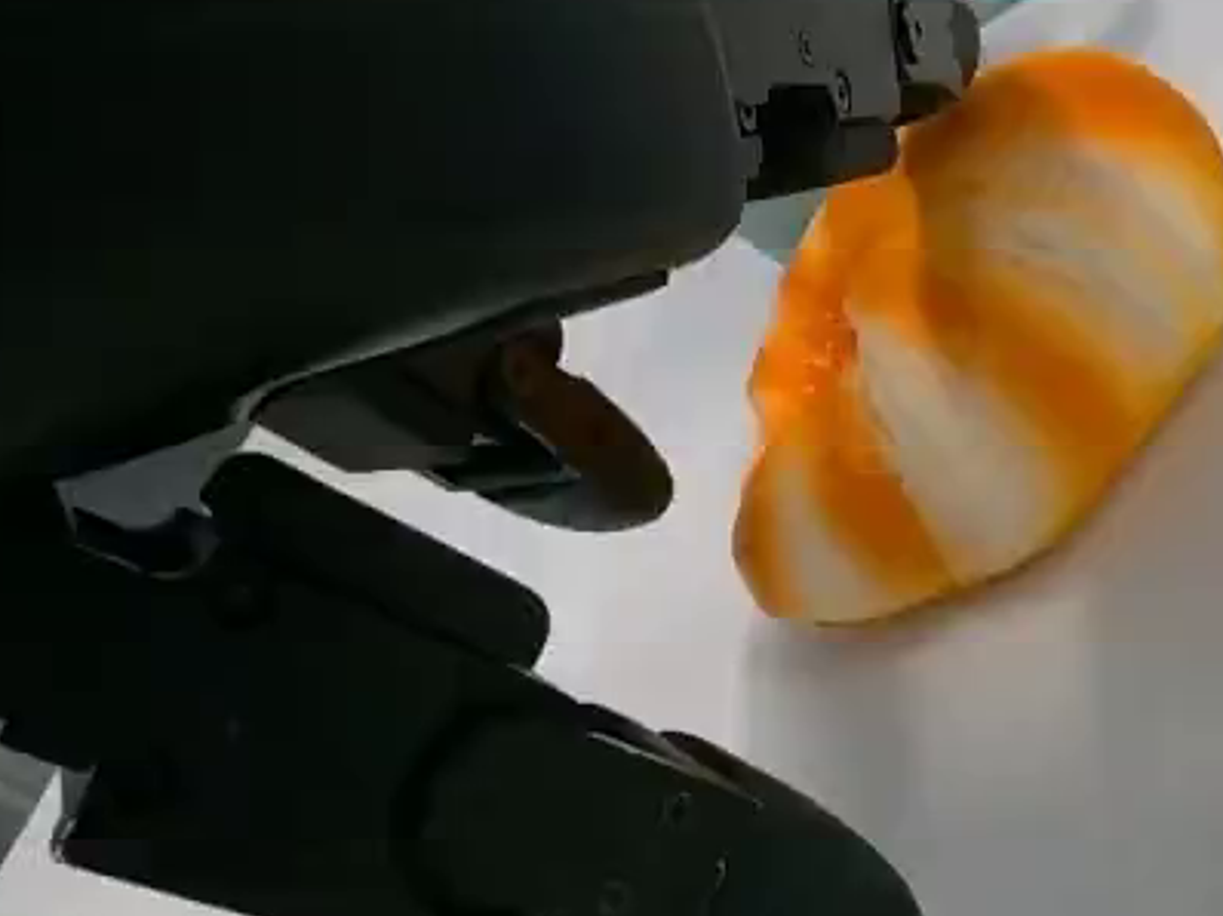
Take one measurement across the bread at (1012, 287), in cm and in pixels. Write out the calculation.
Real span ≈ 10.3 cm
Edges: (766, 613), (1167, 84)
Span in the image = √((1167 − 766)² + (613 − 84)²) = 664 px
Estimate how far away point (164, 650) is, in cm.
8.2
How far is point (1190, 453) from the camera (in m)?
0.183
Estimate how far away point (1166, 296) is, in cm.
17.5
